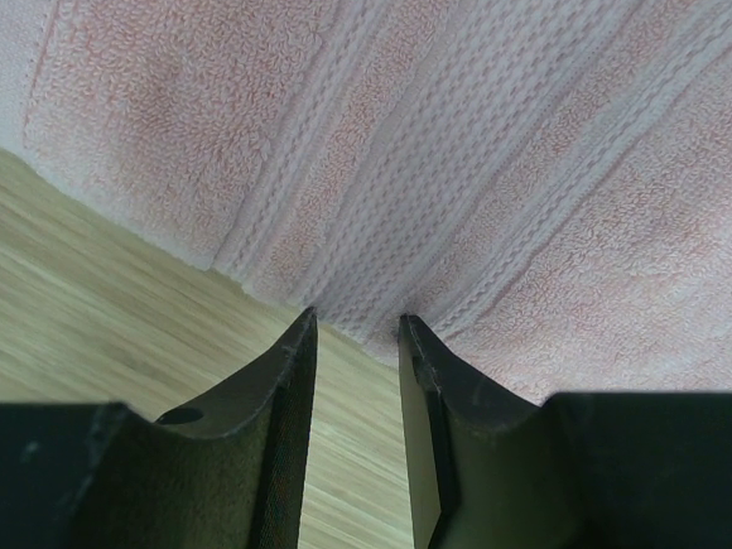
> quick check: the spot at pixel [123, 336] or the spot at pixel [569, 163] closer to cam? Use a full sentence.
Between the spot at pixel [123, 336] and the spot at pixel [569, 163], the one closer to the camera is the spot at pixel [569, 163].
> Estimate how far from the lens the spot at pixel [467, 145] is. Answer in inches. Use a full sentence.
Looking through the camera, the spot at pixel [467, 145] is about 5.1 inches away.
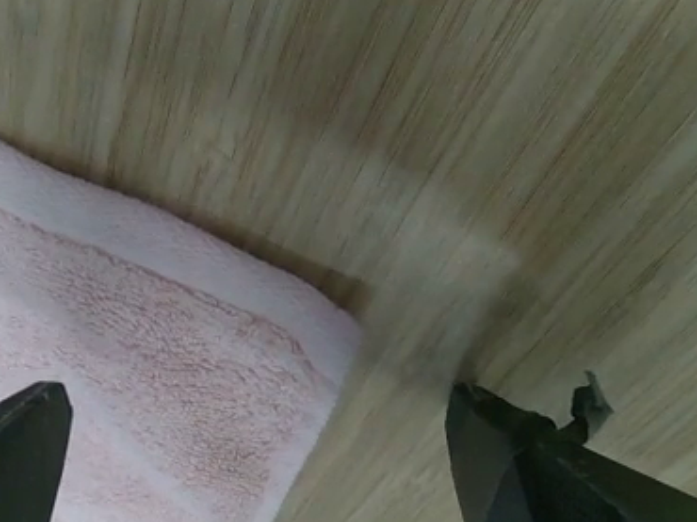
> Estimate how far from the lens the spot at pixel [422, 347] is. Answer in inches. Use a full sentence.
Looking through the camera, the spot at pixel [422, 347] is about 5.7 inches away.
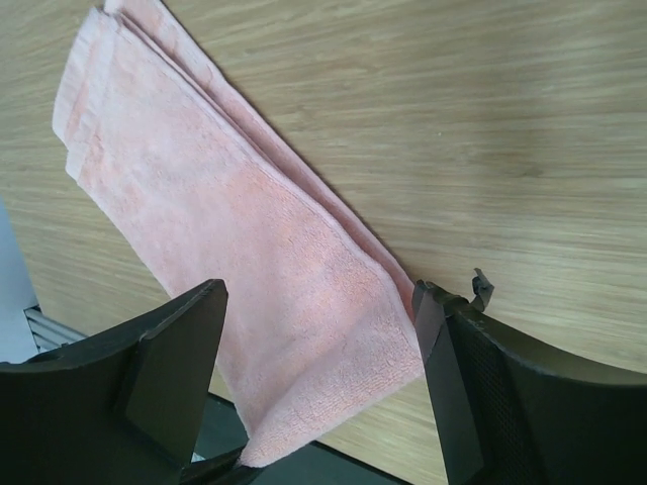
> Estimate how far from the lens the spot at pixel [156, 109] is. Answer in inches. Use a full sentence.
Looking through the camera, the spot at pixel [156, 109] is about 12.6 inches away.
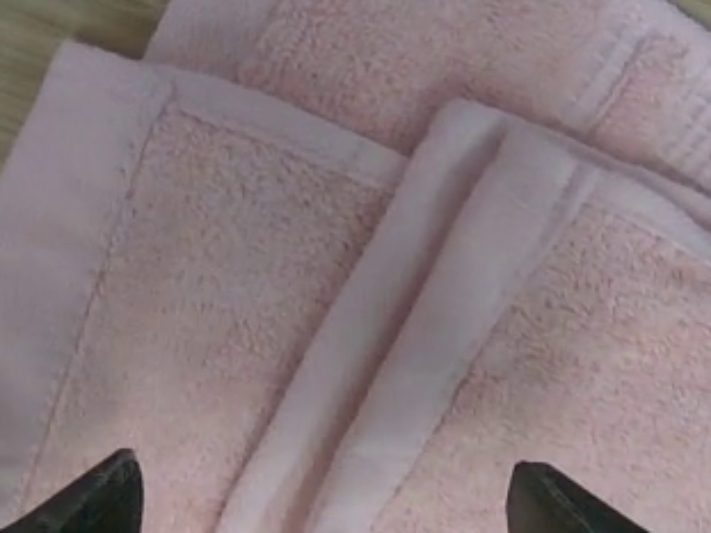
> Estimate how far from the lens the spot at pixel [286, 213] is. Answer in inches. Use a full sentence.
Looking through the camera, the spot at pixel [286, 213] is about 6.1 inches away.
